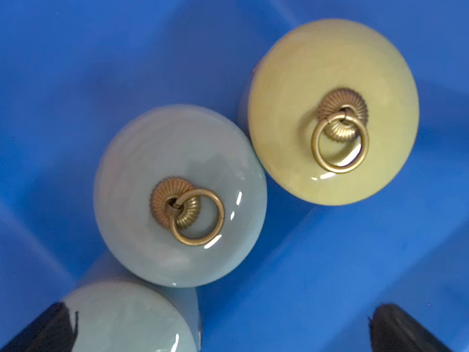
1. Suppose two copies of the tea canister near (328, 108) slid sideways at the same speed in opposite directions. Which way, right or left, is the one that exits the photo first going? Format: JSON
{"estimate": "right"}
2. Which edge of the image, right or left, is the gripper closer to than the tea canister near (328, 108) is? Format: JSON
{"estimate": "left"}
